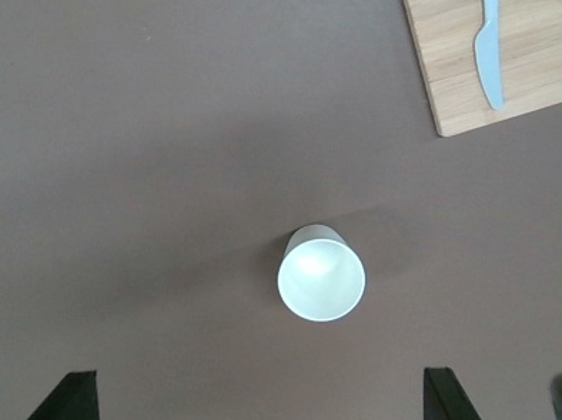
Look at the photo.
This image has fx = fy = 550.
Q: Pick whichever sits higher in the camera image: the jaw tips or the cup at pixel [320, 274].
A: the cup at pixel [320, 274]
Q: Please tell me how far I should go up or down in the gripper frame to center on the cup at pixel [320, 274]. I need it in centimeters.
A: down: 8 centimeters
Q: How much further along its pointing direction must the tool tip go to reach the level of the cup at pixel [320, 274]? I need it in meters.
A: around 0.38 meters
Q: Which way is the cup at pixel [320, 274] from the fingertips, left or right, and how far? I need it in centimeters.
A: right: 4 centimeters
